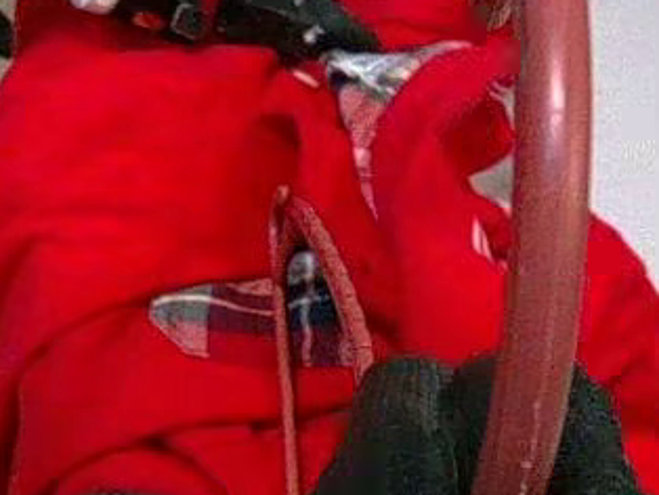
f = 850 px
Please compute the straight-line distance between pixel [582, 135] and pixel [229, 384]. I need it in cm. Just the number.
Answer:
21.2
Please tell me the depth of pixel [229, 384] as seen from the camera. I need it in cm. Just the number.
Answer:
26.2
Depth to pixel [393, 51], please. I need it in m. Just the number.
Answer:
0.355
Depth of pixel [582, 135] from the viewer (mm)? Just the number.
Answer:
61
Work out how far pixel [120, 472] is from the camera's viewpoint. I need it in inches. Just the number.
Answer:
9.5
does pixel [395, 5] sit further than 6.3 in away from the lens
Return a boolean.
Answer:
true
